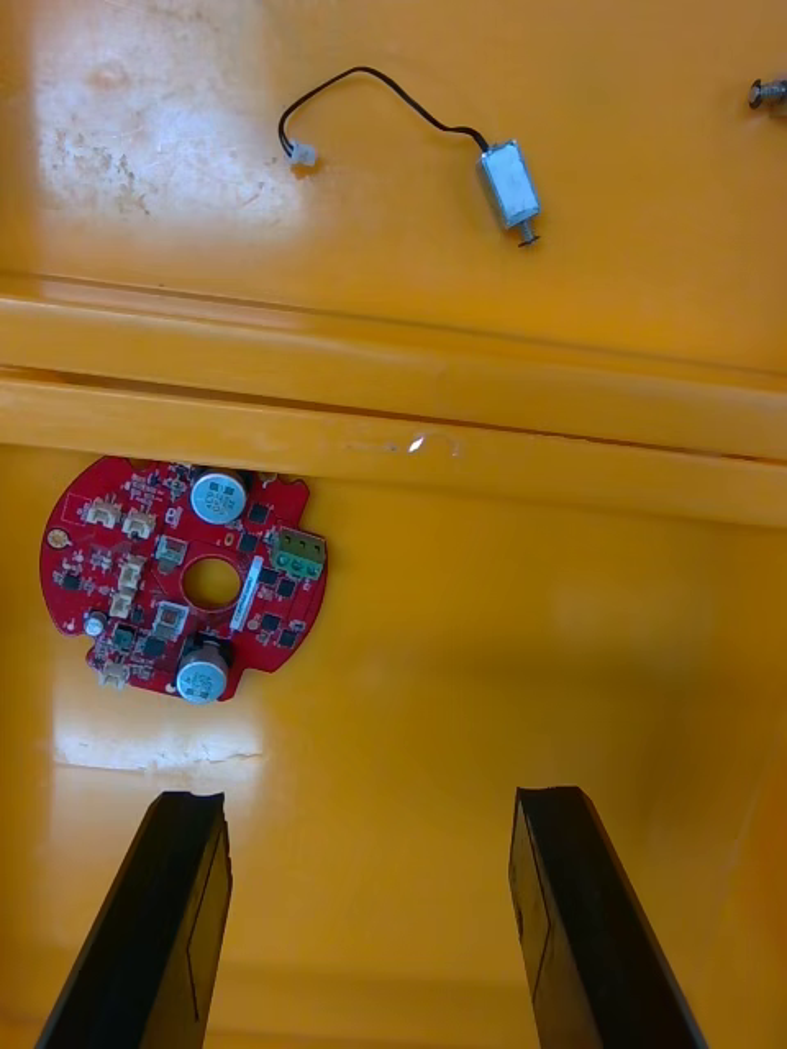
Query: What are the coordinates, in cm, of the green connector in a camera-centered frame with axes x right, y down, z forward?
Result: (-2.5, 1.5, 20.9)
